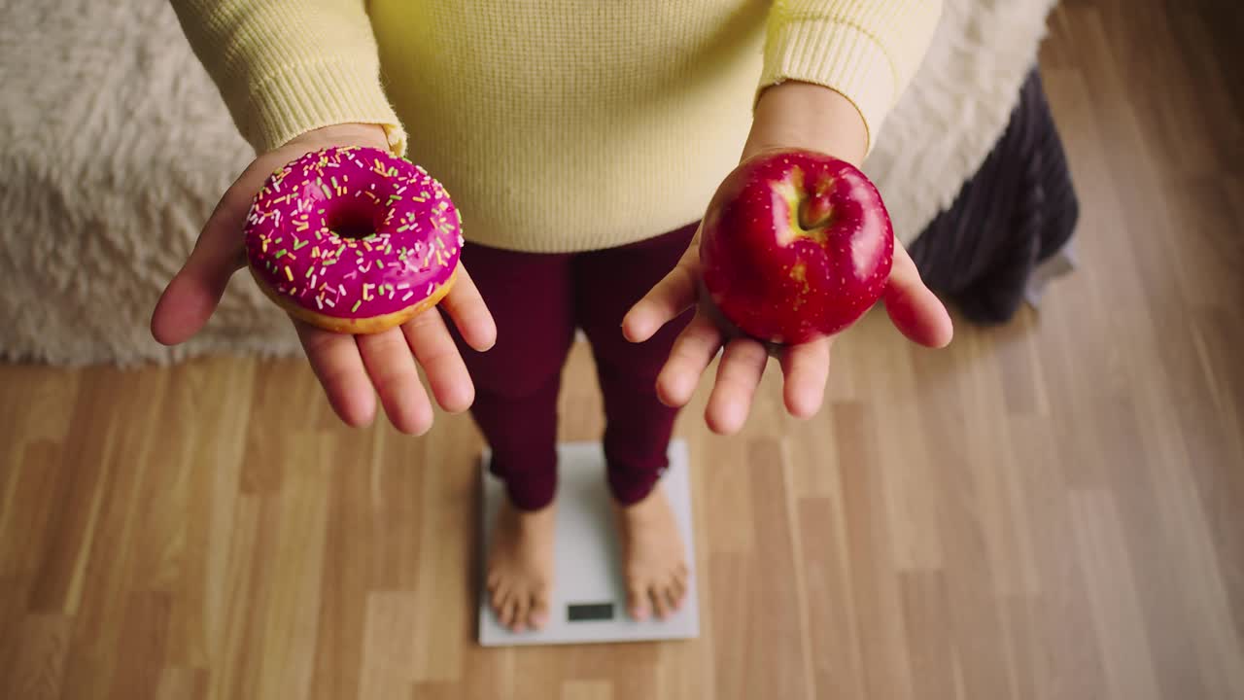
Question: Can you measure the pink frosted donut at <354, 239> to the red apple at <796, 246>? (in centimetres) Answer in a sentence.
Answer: The distance from the pink frosted donut at <354, 239> to the red apple at <796, 246> is 18.4 centimeters.

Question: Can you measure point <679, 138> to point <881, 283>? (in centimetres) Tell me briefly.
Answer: The distance from point <679, 138> to point <881, 283> is 11.2 centimeters.

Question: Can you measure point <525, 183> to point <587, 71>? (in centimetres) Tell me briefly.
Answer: The distance from point <525, 183> to point <587, 71> is 6.1 centimeters.

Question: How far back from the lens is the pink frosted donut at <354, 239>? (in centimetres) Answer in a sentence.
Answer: The pink frosted donut at <354, 239> sits 56.9 centimeters from the camera.

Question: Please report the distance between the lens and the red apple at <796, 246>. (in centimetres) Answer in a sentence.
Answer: By my estimate, the red apple at <796, 246> is 55.2 centimeters from the camera.

